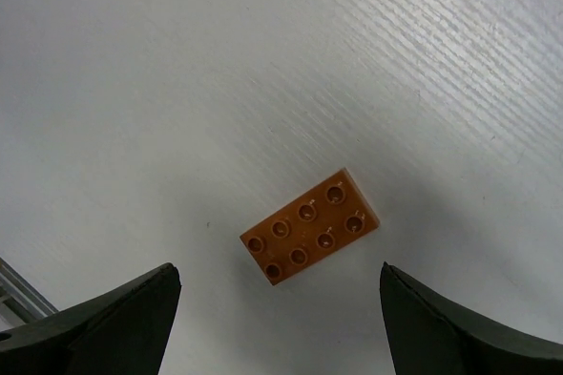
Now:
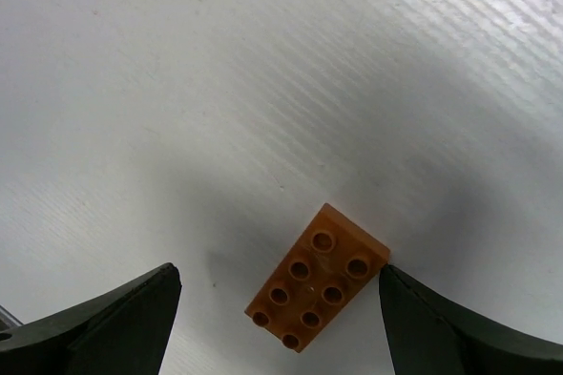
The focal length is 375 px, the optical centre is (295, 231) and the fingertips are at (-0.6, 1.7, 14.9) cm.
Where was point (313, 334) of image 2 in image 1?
[296, 270]
